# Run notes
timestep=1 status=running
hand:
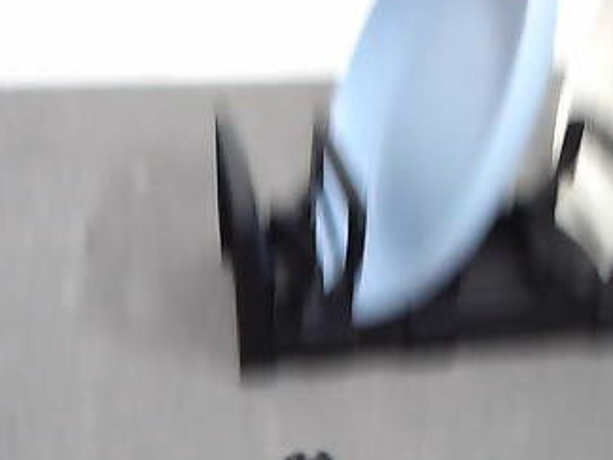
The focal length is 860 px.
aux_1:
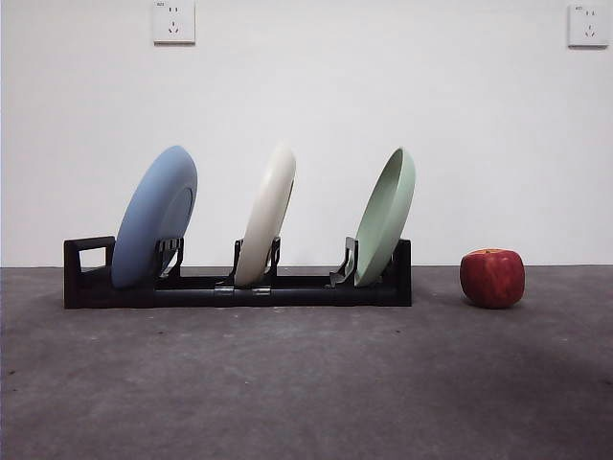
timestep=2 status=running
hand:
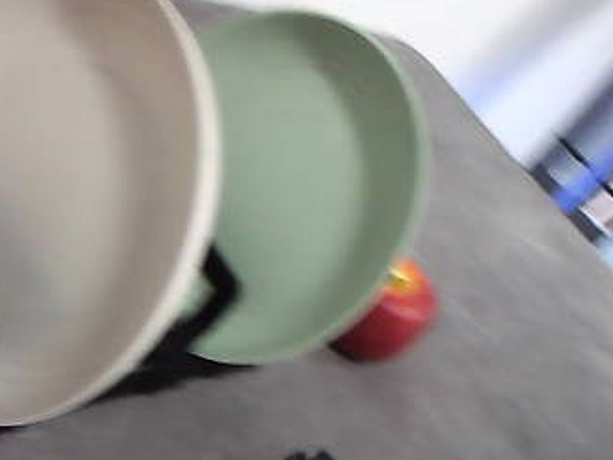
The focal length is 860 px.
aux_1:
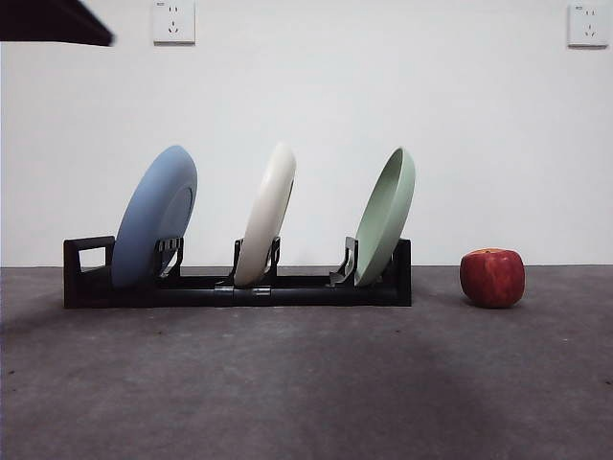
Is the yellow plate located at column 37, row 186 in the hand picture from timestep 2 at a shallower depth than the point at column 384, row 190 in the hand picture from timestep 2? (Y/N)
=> Y
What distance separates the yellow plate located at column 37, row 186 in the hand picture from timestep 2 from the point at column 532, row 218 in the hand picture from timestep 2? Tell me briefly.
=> 0.666m or so.
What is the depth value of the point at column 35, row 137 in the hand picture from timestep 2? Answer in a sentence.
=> The depth is 0.393m.
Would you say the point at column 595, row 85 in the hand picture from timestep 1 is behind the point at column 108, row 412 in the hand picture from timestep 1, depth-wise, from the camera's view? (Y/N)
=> Y
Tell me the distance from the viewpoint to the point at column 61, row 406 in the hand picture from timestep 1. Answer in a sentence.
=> I'd say 0.369m.
